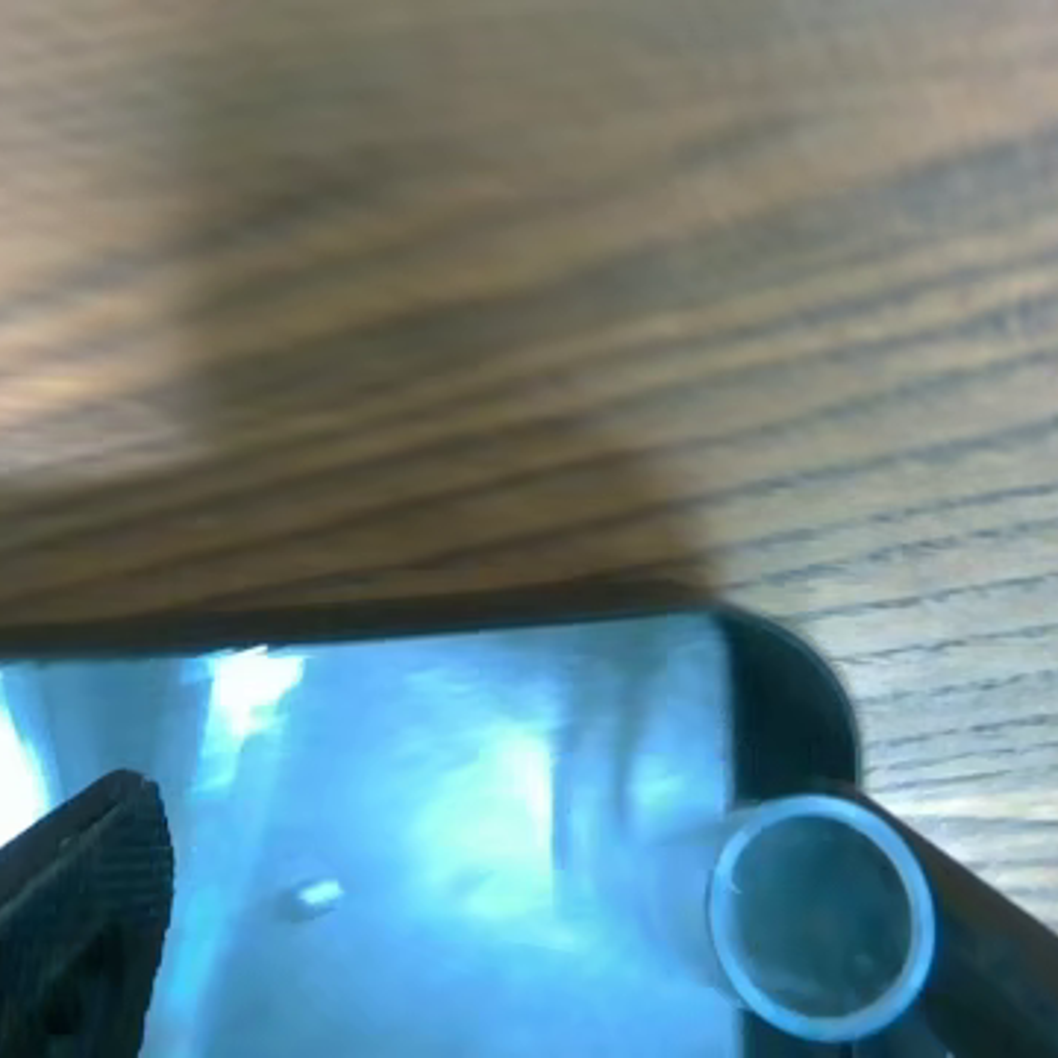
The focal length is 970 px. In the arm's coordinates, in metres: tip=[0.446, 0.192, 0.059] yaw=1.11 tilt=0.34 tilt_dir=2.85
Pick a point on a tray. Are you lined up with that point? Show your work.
Tray: at (274, 794)
Where the gripper would land: (505, 641)
Offset right in the picture ≈ -0.042 m
Offset up in the picture ≈ -0.032 m
Picture right, in the arm's axes = (cos(yaw), sin(yaw)) = (cos(1.11), sin(1.11)) = (0.445, 0.896)
Picture up, in the arm's axes = (-sin(yaw), cos(yaw)) = (-0.896, 0.445)
Move = offset right × picture right + offset up × picture up = -0.042 × (0.445, 0.896) + (-0.032) × (-0.896, 0.445) = (0.010, -0.052) m
New position = tip + move = (0.446, 0.192) + (0.010, -0.052) = (0.456, 0.140) m
Length of the move = √(0.010² + (-0.052)²) = 0.053 m
Lined up (within 0.02 m)? 0.053 ≥ 0.02, so no
